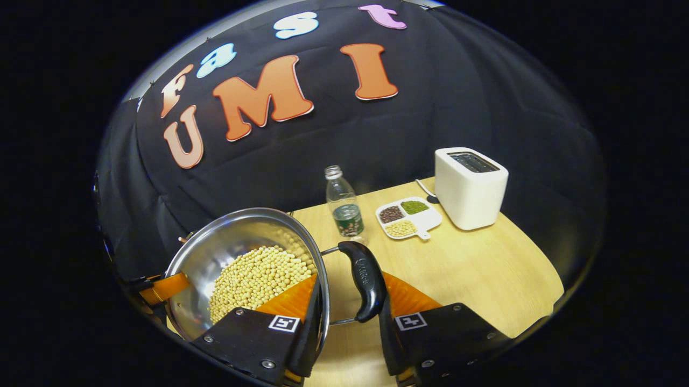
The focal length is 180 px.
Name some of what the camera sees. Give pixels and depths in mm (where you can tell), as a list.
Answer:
- pot (226, 242): 215 mm
- white toaster (470, 185): 277 mm
- water bottle (344, 204)

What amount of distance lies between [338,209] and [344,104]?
44.9 cm

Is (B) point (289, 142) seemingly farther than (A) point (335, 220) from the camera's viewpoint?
Yes

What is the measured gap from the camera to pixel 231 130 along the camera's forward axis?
490 mm

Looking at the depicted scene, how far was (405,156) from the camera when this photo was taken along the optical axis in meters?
0.644

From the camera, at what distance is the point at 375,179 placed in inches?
27.34

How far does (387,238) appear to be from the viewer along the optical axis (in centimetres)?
41.0

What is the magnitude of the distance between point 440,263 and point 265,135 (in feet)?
2.239

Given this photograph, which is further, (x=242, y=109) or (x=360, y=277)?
(x=242, y=109)

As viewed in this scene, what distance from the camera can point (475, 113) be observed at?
518 millimetres

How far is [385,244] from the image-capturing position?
0.393 m

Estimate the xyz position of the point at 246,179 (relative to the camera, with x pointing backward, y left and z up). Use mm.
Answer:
(-607, 394, 84)

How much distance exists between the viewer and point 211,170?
54.6 cm

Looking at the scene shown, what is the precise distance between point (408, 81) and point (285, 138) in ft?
1.751

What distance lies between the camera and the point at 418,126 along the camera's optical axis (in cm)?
57.9

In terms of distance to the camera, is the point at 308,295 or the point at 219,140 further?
the point at 219,140

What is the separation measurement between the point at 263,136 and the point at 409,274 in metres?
0.652

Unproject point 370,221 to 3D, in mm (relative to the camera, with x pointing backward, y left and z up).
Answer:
(-491, -72, -77)
